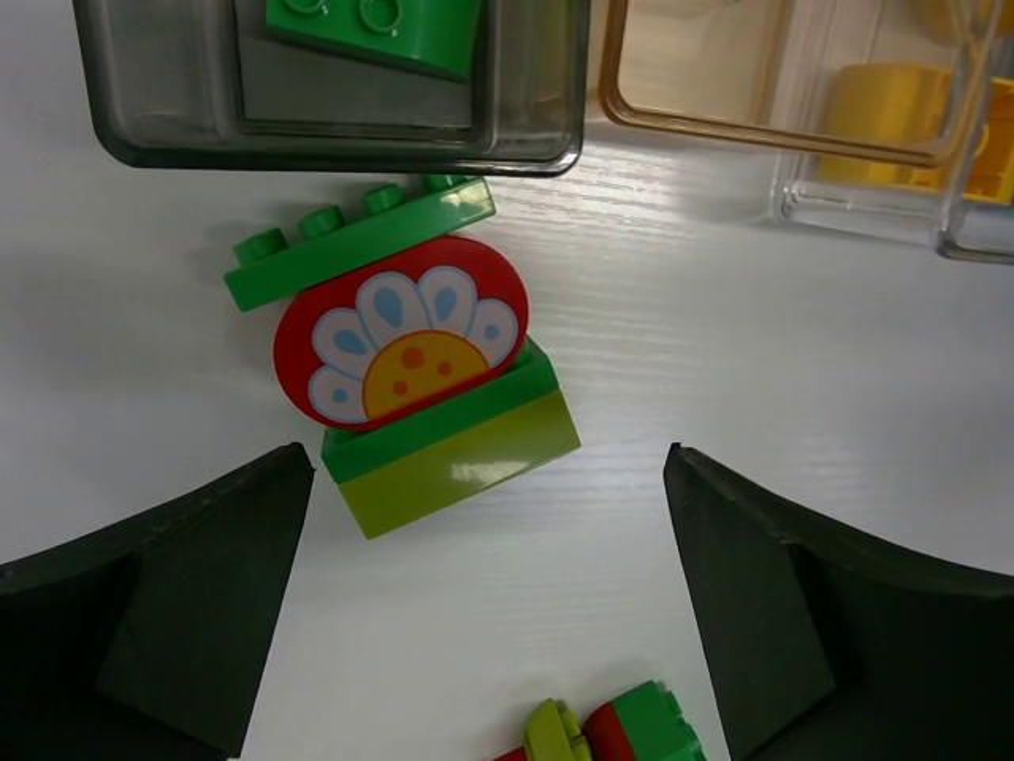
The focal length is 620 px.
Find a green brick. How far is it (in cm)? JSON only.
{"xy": [276, 270], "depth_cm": 14.0}
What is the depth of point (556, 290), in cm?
18.7
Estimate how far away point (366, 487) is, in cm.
16.1
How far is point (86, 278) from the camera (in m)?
0.16
